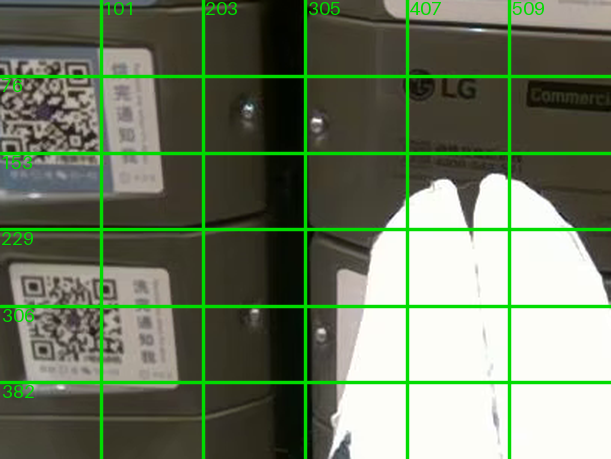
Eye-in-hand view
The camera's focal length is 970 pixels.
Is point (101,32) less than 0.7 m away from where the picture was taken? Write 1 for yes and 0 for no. 1
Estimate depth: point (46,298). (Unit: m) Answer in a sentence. The camera is separated from point (46,298) by 0.625 m.
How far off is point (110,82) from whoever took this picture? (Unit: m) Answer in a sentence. The depth of point (110,82) is 0.565 m.
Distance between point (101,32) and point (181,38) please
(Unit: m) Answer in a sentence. Point (101,32) and point (181,38) are 0.044 m apart.
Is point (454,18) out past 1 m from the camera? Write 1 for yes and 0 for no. 0
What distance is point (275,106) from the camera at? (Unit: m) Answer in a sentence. The range from the camera to point (275,106) is 0.601 m.
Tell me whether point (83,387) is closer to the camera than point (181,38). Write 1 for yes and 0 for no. 0
